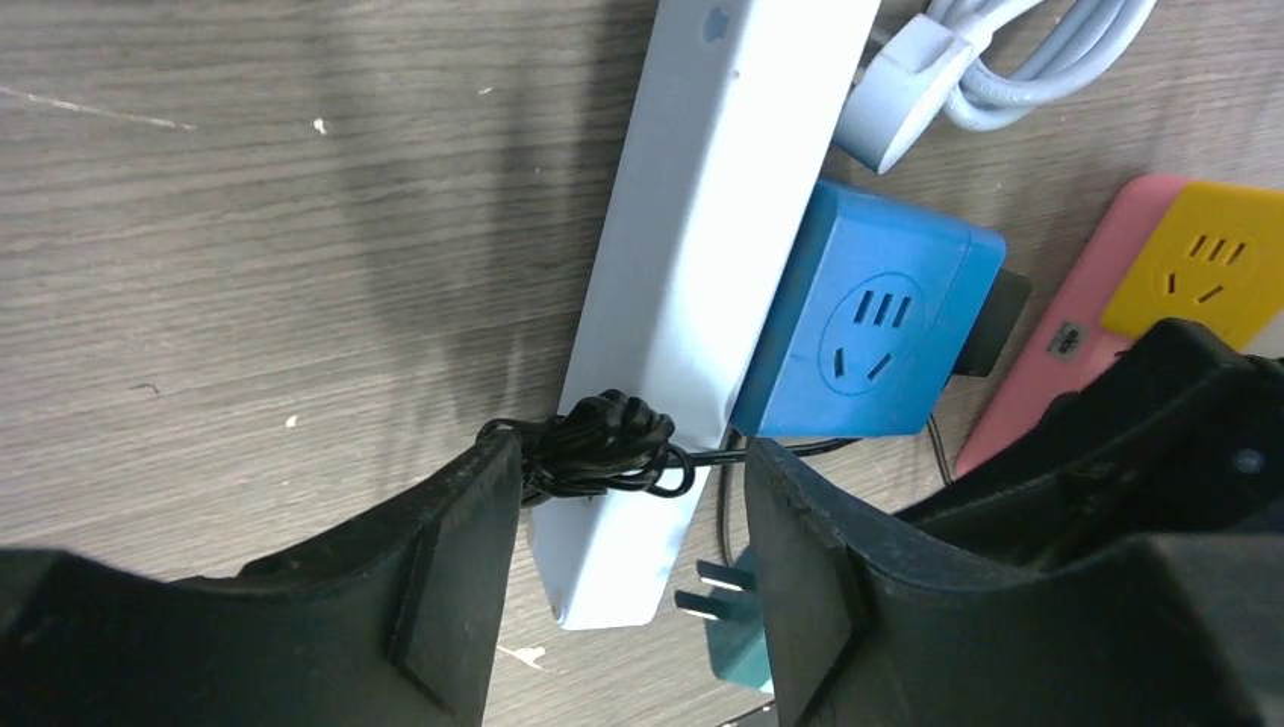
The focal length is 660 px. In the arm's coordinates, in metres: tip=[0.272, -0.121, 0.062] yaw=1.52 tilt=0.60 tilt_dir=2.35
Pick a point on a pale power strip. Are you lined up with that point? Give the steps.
Pale power strip: at (751, 59)
Where the gripper would land, going straight down: (630, 445)
Offset right in the image ≈ 0.022 m
Offset up in the image ≈ 0.079 m
Image right, in the arm's axes = (cos(yaw), sin(yaw)) = (cos(1.52), sin(1.52)) = (0.051, 0.999)
Image up, in the arm's axes = (-sin(yaw), cos(yaw)) = (-0.999, 0.051)
Move = offset right * image right + offset up * image up = 0.022 * (0.051, 0.999) + 0.079 * (-0.999, 0.051) = (-0.078, 0.026) m
Goal = tip + move = (0.272, -0.121) + (-0.078, 0.026) = (0.194, -0.095) m
Length of the move = sqrt((-0.078)^2 + 0.026^2) = 0.082 m
Lined up (within 0.02 m)? 0.082 >= 0.02, so no
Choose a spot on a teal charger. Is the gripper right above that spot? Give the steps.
Teal charger: at (894, 265)
Where the gripper would land, going straight down: (630, 445)
Offset right in the image ≈ 0.059 m
Offset up in the image ≈ 0.038 m
Image right, in the arm's axes = (cos(yaw), sin(yaw)) = (cos(1.52), sin(1.52)) = (0.051, 0.999)
Image up, in the arm's axes = (-sin(yaw), cos(yaw)) = (-0.999, 0.051)
Move = offset right * image right + offset up * image up = 0.059 * (0.051, 0.999) + 0.038 * (-0.999, 0.051) = (-0.035, 0.061) m
Goal = tip + move = (0.272, -0.121) + (-0.035, 0.061) = (0.237, -0.060) m
Length of the move = sqrt((-0.035)^2 + 0.061^2) = 0.070 m
Lined up (within 0.02 m)? 0.070 >= 0.02, so no
